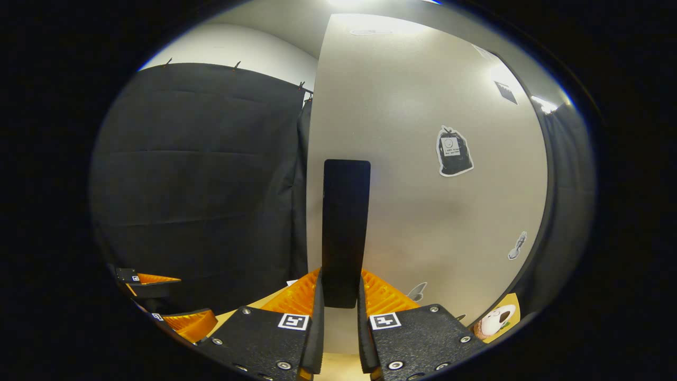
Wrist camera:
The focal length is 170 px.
Input: For this image, determine the depth of pixel (228,268).
Output: 0.599 m
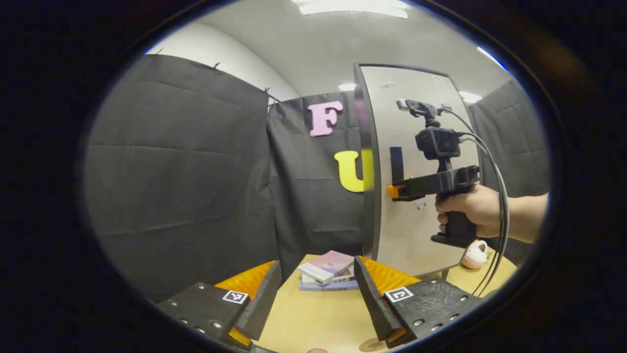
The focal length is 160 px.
Input: For this image, determine the depth of pixel (427,263).
Output: 0.388 m
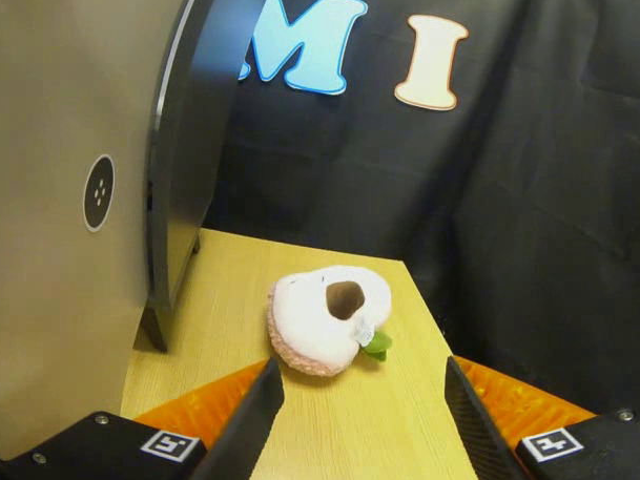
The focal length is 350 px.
Input: For this image, determine the depth of pixel (350,118).
Output: 0.795 m
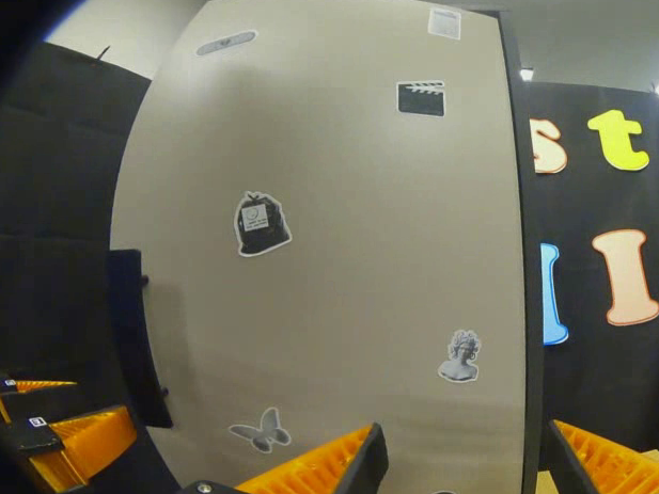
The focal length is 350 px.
Input: For this image, determine the depth of pixel (585,318).
Output: 0.710 m
